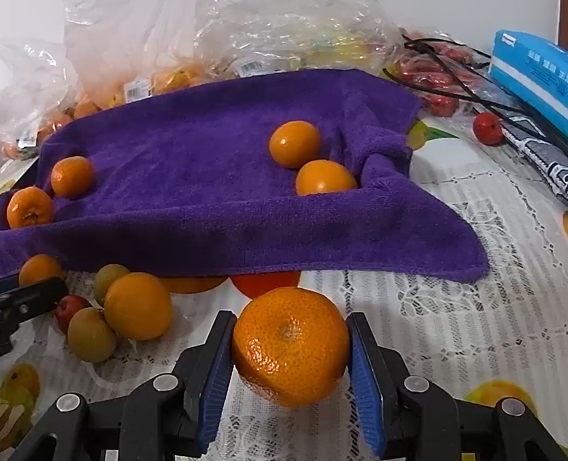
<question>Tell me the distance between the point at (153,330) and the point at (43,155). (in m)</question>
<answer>0.276 m</answer>
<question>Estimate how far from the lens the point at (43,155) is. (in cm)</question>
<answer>28.1 cm</answer>
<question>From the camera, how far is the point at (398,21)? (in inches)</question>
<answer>15.2 in</answer>
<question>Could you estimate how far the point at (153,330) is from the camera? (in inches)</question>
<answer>5.4 in</answer>
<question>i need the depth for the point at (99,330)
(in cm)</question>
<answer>13.5 cm</answer>
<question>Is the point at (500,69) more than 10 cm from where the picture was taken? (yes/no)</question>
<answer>yes</answer>
